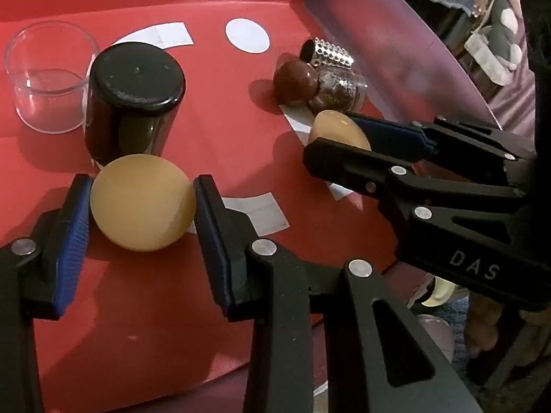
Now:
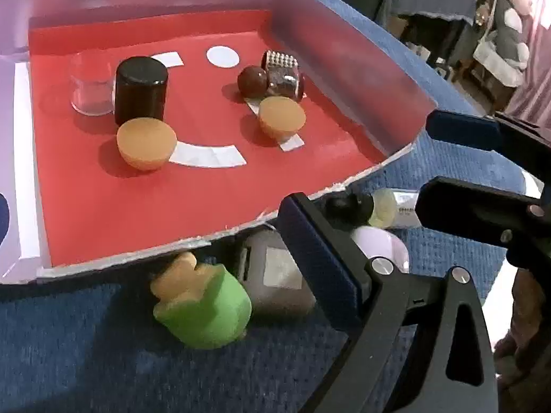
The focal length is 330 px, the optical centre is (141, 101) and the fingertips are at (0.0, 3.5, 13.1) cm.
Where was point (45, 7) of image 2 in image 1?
out of view
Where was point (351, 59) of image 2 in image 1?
[398, 53]
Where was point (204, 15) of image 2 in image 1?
out of view
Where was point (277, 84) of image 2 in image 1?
[328, 91]
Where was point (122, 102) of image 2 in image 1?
[100, 127]
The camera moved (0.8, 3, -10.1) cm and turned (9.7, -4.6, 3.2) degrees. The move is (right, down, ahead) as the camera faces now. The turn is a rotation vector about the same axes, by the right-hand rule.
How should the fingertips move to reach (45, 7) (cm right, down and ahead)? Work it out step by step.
In image 1: out of view, so can't triangulate
Estimated depth ≈ 27.8 cm
Right of the camera ≈ -8.5 cm
Down from the camera ≈ -8.5 cm
From the fingertips = (right, down, depth) - fingertips = (-8.5, -8.5, 27.8) - (0.0, 3.5, 13.1) = (-8.5, -12.0, 14.7) cm
If I closed now, would that point be between the fingertips? no
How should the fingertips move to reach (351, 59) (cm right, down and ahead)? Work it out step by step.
In image 1: (398, 53)
Lens distortion: too large to triangulate
Estimated depth ≈ 26.1 cm
Right of the camera ≈ 19.6 cm
Down from the camera ≈ -3.9 cm
From the fingertips = (right, down, depth) - fingertips = (19.6, -3.9, 26.1) - (0.0, 3.5, 13.1) = (19.6, -7.4, 13.0) cm
If I closed now, would that point be between the fingertips? no
